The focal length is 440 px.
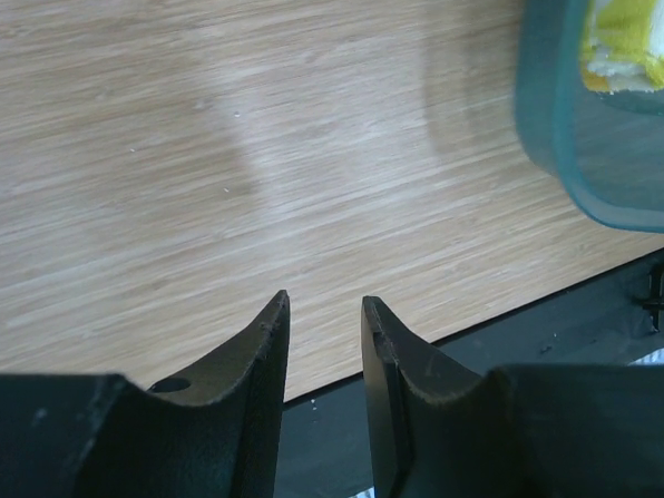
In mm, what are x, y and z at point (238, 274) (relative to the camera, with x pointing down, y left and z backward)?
(16, 58, -274)

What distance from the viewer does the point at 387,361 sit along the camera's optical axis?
3.41 inches

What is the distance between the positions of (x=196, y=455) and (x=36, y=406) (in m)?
0.03

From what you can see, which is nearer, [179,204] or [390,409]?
[390,409]

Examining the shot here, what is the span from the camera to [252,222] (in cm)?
26.6

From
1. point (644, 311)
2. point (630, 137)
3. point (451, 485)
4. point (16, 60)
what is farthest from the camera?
point (644, 311)

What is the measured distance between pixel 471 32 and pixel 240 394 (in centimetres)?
28.0

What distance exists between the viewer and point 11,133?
21.6cm

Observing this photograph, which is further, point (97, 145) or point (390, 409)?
point (97, 145)

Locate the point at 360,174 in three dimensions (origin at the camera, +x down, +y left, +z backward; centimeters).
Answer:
(-4.7, -1.8, -27.9)

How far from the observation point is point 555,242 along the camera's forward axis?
0.35 metres

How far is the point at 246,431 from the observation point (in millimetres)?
67

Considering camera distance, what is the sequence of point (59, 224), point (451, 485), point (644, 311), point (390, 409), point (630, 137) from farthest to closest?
point (644, 311) → point (630, 137) → point (59, 224) → point (390, 409) → point (451, 485)

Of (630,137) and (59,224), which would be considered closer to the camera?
(59,224)

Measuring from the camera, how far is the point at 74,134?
224 mm

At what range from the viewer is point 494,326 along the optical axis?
1.146 feet

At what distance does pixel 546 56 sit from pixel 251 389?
0.28m

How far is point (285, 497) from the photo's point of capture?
332 mm

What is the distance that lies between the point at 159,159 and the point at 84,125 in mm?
39

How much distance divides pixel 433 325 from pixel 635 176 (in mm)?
207

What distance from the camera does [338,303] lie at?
301mm

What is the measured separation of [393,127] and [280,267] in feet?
0.38

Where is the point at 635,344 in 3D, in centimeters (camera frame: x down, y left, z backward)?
(9.2, -29.0, -40.9)
